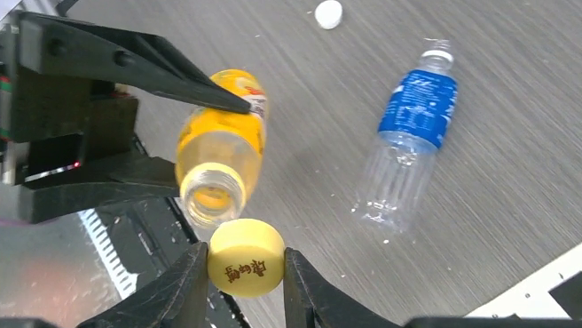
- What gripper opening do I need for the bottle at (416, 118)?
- 0.064 m.
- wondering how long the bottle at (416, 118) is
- 0.208 m.
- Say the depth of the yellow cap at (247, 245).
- 0.132 m.
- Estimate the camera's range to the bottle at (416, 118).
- 0.382 m.
